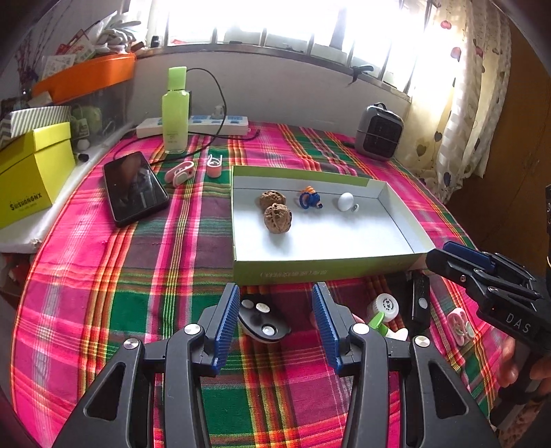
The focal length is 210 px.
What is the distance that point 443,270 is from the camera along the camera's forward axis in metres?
0.123

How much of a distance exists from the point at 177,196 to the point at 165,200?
0.023m

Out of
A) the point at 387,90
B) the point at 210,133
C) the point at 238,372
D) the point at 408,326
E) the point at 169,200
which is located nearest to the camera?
the point at 238,372

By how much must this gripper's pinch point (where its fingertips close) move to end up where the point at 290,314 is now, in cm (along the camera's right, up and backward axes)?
(1.3, -3.2, -3.8)

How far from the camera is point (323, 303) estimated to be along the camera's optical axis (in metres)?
0.098

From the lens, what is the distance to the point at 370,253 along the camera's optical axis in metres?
0.234

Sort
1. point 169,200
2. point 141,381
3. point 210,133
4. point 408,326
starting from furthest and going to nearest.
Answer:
point 210,133, point 169,200, point 408,326, point 141,381

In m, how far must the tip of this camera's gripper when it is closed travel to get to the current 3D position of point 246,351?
0.058

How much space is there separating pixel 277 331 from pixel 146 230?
16.9cm

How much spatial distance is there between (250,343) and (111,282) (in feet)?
0.454

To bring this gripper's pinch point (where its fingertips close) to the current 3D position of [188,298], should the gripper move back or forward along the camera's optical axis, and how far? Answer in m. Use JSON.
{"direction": "forward", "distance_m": 0.030}

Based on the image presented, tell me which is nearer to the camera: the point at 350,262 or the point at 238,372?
the point at 238,372

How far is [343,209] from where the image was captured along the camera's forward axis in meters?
0.271

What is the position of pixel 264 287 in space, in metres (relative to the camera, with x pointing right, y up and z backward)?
(-0.010, -0.046, -0.182)

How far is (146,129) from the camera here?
0.359 metres

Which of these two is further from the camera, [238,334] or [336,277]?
[336,277]

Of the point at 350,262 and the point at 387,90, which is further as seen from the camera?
the point at 387,90

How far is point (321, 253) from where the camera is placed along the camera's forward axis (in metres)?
0.220

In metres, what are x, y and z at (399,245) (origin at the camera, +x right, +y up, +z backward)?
(0.169, -0.015, -0.254)

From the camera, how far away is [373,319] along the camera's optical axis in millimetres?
155

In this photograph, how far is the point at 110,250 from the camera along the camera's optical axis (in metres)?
0.172

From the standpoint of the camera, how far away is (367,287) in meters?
0.199

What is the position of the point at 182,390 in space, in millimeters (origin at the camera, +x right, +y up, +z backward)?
(-28, -47, -46)

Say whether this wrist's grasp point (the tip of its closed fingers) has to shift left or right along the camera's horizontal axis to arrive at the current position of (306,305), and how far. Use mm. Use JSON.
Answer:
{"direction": "right", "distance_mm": 28}

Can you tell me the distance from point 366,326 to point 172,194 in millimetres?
258

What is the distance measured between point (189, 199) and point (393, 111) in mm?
783

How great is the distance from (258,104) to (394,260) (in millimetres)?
566
